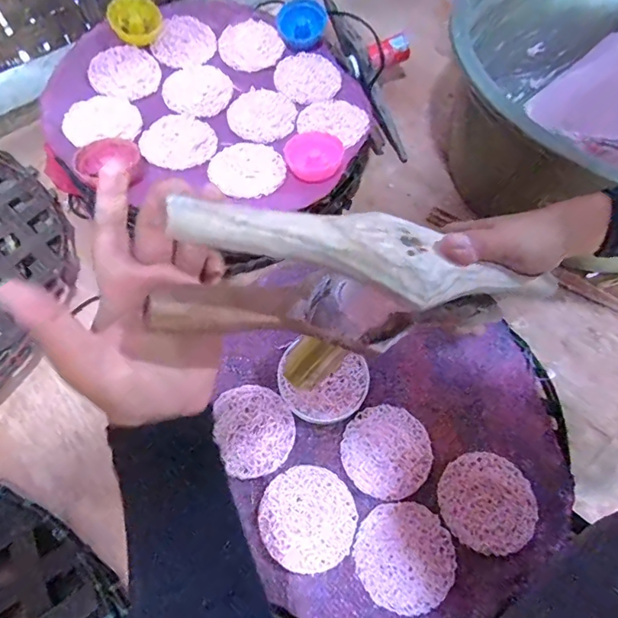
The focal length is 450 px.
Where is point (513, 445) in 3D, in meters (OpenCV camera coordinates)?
(0.186, 0.124, 0.414)

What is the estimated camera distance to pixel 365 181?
1.897 ft

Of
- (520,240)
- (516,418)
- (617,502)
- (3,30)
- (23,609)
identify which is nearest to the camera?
(520,240)

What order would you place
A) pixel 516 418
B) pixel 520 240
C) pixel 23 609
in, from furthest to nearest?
pixel 516 418, pixel 23 609, pixel 520 240

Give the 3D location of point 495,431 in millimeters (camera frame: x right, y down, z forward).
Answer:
(173, 114, 421)

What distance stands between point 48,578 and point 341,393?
0.916 feet

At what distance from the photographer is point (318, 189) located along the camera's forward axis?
48.0 centimetres

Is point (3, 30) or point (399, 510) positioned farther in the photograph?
point (3, 30)

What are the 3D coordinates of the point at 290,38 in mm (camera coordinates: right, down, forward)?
(-23, -335, 564)

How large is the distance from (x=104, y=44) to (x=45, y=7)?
218 millimetres

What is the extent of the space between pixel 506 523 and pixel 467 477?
0.044 metres

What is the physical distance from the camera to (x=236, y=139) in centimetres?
50.7

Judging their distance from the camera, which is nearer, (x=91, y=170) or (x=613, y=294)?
(x=91, y=170)

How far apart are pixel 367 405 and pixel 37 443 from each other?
1.028 feet

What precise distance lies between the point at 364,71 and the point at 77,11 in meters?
0.443

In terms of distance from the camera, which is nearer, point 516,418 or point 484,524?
point 484,524

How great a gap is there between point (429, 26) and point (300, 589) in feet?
2.565

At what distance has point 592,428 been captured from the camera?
1.424 ft

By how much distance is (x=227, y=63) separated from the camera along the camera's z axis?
0.553 m

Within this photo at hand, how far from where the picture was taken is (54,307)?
21.7 centimetres

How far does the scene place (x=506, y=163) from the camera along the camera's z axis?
0.496m

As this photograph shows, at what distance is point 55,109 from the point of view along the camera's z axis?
493 millimetres

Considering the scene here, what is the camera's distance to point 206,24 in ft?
1.866
